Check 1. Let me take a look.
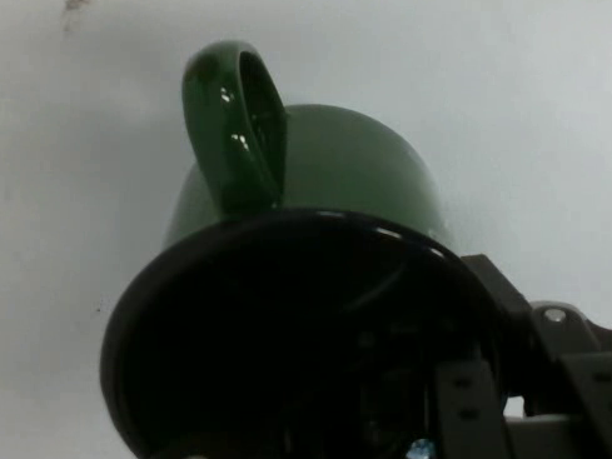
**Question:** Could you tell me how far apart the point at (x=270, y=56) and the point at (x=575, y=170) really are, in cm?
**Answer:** 11.6

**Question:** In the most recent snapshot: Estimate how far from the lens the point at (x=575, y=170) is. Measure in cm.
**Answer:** 26.8

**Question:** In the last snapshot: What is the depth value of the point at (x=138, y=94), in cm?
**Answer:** 27.3

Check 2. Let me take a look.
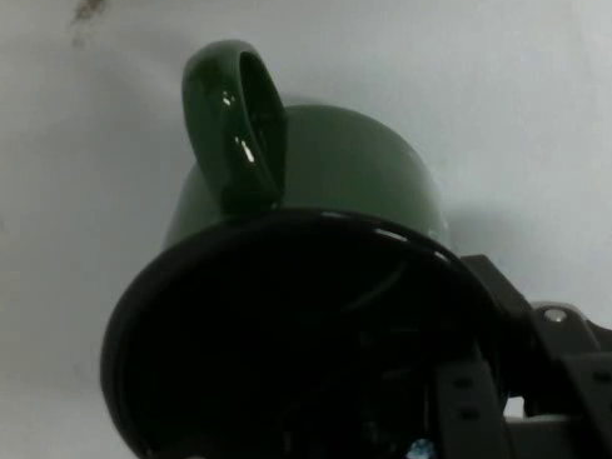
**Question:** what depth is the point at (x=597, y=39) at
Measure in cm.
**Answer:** 22.1

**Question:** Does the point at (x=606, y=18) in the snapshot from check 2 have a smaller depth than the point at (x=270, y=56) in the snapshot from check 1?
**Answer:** yes

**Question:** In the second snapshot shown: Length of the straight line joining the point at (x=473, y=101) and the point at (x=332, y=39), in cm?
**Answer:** 4.7

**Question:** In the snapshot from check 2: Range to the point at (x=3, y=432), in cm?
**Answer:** 26.7

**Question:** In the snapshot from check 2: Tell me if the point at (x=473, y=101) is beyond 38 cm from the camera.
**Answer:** no

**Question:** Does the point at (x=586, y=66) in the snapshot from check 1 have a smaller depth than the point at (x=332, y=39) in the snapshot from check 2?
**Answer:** no

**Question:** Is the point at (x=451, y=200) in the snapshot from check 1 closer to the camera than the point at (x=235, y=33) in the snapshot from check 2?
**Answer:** no

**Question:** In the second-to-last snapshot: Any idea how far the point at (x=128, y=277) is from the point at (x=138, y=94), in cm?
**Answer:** 6.8

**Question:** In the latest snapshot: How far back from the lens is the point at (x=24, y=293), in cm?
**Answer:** 25.4

